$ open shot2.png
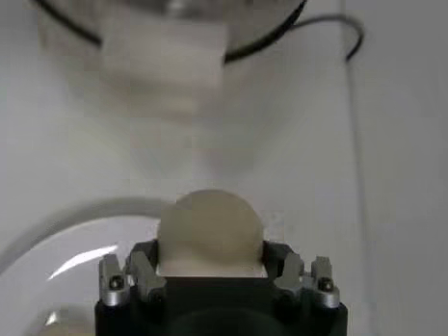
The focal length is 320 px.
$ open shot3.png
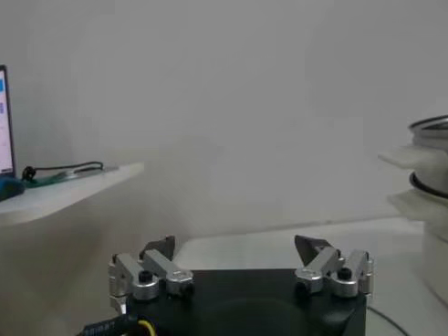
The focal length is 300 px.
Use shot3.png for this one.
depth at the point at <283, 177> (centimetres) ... 69.4
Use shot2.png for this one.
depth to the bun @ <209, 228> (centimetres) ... 21.2
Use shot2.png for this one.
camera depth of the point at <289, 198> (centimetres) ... 45.8
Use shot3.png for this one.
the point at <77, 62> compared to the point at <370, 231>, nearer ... point at <370, 231>
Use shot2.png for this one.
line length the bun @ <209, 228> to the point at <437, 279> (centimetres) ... 27.8
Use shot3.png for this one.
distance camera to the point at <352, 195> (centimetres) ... 67.6
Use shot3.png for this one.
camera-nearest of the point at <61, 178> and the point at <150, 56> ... point at <61, 178>
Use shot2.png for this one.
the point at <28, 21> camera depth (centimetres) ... 39.3
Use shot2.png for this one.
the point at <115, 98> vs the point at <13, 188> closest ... point at <13, 188>
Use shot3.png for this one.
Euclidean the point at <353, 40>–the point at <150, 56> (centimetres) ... 44.5
